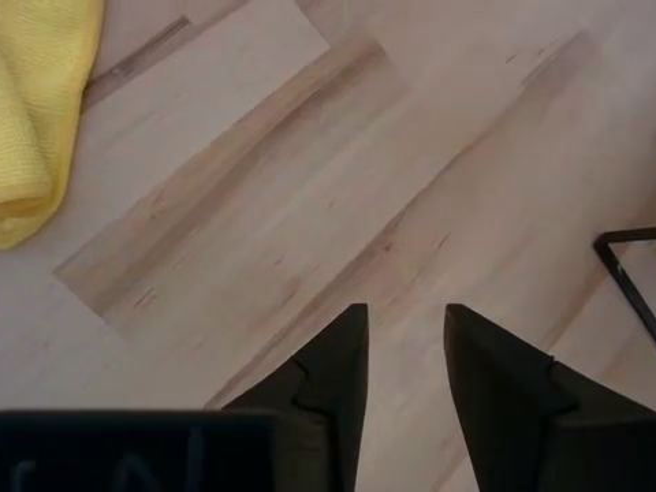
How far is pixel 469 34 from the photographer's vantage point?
0.269m

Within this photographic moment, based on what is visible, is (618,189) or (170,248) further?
(618,189)

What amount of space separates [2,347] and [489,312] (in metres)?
0.254

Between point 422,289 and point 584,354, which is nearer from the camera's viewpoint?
point 422,289

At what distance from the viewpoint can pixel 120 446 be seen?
0.037m

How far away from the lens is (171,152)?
22.3cm

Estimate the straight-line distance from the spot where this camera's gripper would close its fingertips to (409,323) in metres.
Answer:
0.154

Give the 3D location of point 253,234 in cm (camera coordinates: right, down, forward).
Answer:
(-3.8, -0.6, 23.4)

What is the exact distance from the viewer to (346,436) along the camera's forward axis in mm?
71

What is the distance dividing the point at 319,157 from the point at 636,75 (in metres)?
0.254

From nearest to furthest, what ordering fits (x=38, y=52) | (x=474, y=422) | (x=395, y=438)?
1. (x=474, y=422)
2. (x=38, y=52)
3. (x=395, y=438)

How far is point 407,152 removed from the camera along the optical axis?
257mm

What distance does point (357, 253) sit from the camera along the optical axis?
0.249 m

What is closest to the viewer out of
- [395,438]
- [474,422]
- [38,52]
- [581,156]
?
[474,422]

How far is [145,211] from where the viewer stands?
0.220m

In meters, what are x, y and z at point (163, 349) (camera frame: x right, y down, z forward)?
(-0.080, 0.050, 0.222)

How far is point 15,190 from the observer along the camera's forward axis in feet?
0.607

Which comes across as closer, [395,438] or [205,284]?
[205,284]

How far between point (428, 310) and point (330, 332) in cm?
18.6

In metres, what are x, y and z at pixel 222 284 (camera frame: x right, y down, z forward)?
(-0.053, 0.020, 0.229)

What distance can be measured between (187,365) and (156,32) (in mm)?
163

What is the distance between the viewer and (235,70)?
0.759 feet

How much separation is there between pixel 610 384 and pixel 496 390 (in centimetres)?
29.8

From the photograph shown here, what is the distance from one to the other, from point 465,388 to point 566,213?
250 millimetres

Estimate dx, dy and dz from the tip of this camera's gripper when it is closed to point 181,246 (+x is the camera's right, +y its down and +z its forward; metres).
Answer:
(-0.091, -0.020, 0.116)

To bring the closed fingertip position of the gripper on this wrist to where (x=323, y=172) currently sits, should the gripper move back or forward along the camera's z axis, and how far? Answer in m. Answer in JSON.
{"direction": "forward", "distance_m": 0.136}

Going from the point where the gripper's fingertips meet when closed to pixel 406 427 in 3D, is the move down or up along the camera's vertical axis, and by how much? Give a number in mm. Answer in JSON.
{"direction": "down", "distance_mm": 87}
